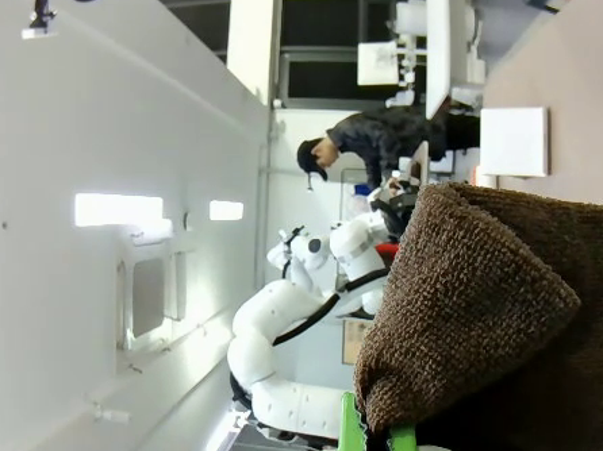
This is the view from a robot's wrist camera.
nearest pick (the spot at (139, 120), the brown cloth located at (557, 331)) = The brown cloth located at (557, 331)
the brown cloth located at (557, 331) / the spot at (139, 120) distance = 10.6 feet
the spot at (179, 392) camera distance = 12.5 feet
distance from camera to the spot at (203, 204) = 14.0 feet
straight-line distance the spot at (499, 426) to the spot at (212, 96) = 14.8 feet
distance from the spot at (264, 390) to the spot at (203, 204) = 11.2 feet
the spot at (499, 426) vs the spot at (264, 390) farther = The spot at (264, 390)
